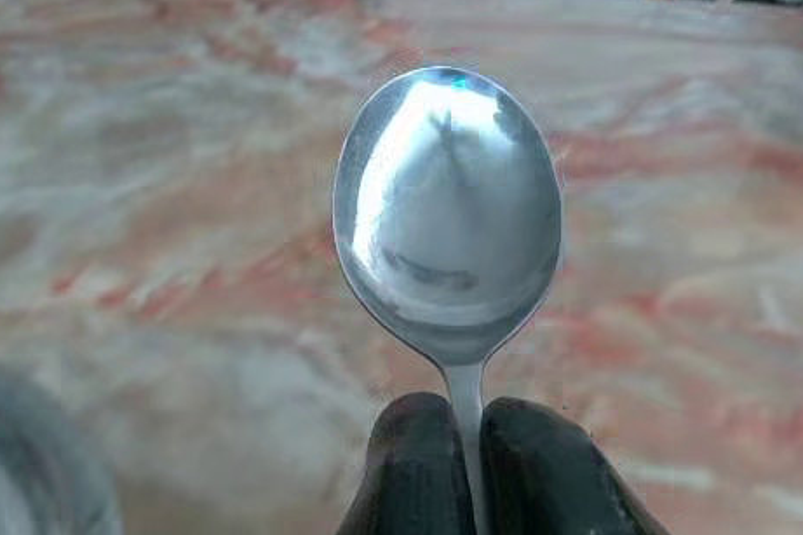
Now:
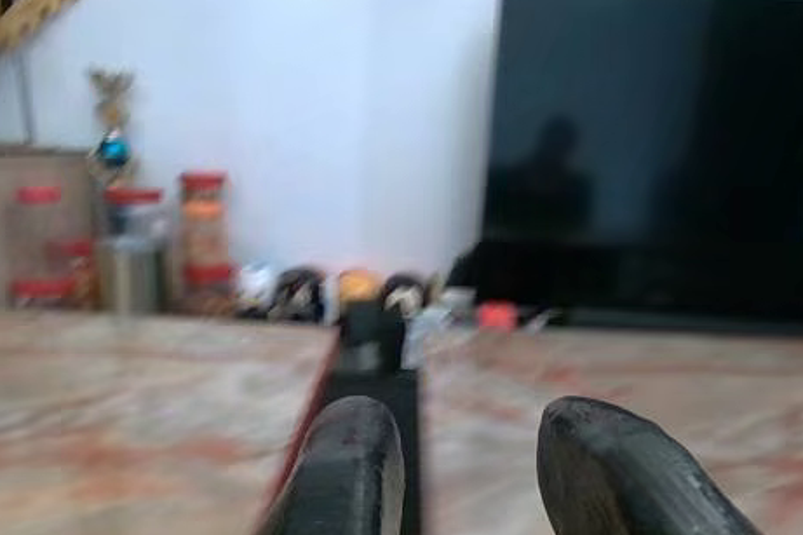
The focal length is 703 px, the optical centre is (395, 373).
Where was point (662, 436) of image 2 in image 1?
on the gripper
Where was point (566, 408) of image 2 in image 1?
on the gripper
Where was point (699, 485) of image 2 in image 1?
on the gripper
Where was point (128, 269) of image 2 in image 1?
out of view
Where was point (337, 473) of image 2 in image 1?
on the gripper
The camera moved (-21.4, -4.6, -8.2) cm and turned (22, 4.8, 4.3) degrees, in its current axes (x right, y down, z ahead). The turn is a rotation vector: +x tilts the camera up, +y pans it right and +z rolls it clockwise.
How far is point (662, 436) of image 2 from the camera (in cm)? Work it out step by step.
Same point in image 1: it moves with the camera, so can't triangulate
Depth by eye ≈ 8.0 cm
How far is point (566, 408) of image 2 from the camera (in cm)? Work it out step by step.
Same point in image 1: it moves with the camera, so can't triangulate
Depth by eye ≈ 9.5 cm
